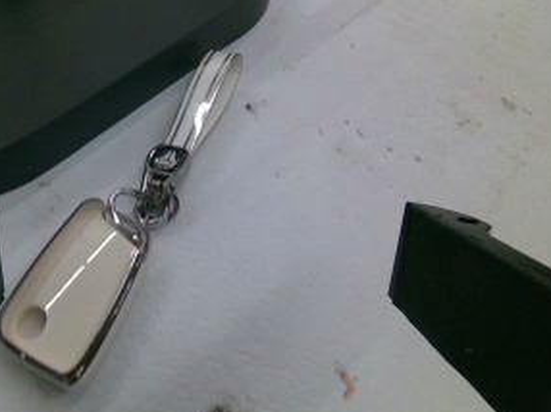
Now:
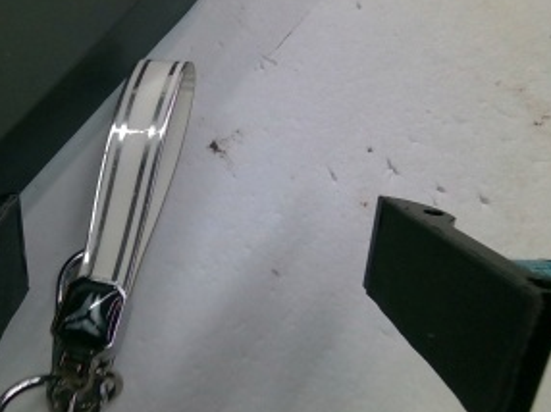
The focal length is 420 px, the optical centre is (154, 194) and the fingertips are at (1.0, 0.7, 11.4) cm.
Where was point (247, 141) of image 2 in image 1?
[269, 107]
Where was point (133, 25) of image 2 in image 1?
[208, 32]
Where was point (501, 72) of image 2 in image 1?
[441, 93]
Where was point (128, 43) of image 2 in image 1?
[203, 42]
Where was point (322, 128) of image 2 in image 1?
[318, 106]
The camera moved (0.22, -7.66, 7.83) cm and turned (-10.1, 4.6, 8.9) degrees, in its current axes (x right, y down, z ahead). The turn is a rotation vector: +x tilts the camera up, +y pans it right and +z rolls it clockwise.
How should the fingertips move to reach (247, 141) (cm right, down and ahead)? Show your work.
In image 1: (269, 107)
Lens distortion: small
Corrected for the turn = (269, 107) rotated by (10.1, -4.6, -8.9) degrees = (218, 13)
Shift in y = 13 − 141 = -128 px
Pixels from centre = 13 − 194 = -181 px
Depth = (focal length × move down − pixels from centre × move ahead) / shift = (420 × (-7.66) − (-181) × 7.83) / (-128) = (-3217.2 − (-1417.23)) / (-128) = -1799.97 / (-128) = 14.1 cm
Right of the camera = (x − centre x) × depth / focal length = (247 − 154) × 14.1 / 420 = 3.1 cm
Down from the camera = (y − centre y) × depth / focal length = (141 − 194) × 14.1 / 420 = -1.8 cm
Offset = (right, down, depth) − fingertips = (3.1, -1.8, 14.1) − (1.0, 0.7, 11.4) = (2.1, -2.5, 2.7) cm
Between the fingers? no
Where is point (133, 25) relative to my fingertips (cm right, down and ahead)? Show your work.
In image 1: (208, 32)
Lens distortion: small
Corrected for the turn = (208, 32) rotated by (10.1, -4.6, -8.9) degrees = (143, -63)
Shift in y = -63 − 25 = -88 px
Pixels from centre = -63 − 194 = -257 px
Depth = (focal length × move down − pixels from centre × move ahead) / shift = (420 × (-7.66) − (-257) × 7.83) / (-88) = (-3217.2 − (-2012.31)) / (-88) = -1204.89 / (-88) = 13.7 cm
Right of the camera = (x − centre x) × depth / focal length = (133 − 154) × 13.7 / 420 = -0.7 cm
Down from the camera = (y − centre y) × depth / focal length = (25 − 194) × 13.7 / 420 = -5.5 cm
Offset = (right, down, depth) − fingertips = (-0.7, -5.5, 13.7) − (1.0, 0.7, 11.4) = (-1.7, -6.2, 2.3) cm
Between the fingers? no
